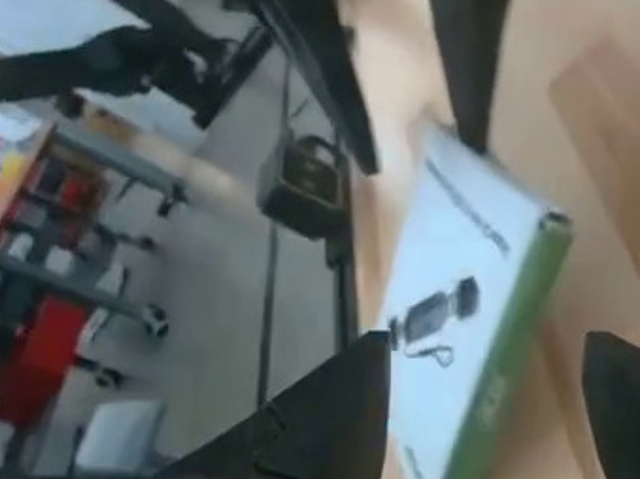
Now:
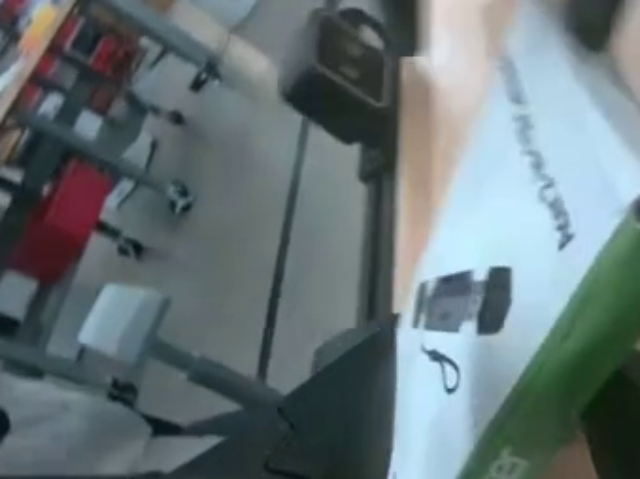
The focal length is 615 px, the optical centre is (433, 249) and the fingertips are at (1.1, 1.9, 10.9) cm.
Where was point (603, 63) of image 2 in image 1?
[489, 159]
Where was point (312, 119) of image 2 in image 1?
[282, 224]
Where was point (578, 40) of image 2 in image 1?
[470, 148]
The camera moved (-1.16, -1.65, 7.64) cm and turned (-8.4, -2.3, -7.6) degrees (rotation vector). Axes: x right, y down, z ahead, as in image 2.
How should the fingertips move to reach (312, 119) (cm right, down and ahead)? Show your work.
Match in image 1: (282, 224)
Lens distortion: small
With the camera's turn undone = (282, 224) rotated by (8.4, 2.3, 7.6) degrees = (316, 115)
Parallax in x = 316 − 312 = 4 px, too small to triangulate
Estimated depth ≈ 28.1 cm
Right of the camera = (x − centre x) × depth / focal length = (312 − 433) × 28.1 / 615 = -5.5 cm
Down from the camera = (y − centre y) × depth / focal length = (119 − 249) × 28.1 / 615 = -5.9 cm
From the fingertips = (right, down, depth) − fingertips = (-5.5, -5.9, 28.1) − (1.1, 1.9, 10.9) = (-6.6, -7.8, 17.2) cm
Between the fingers? no
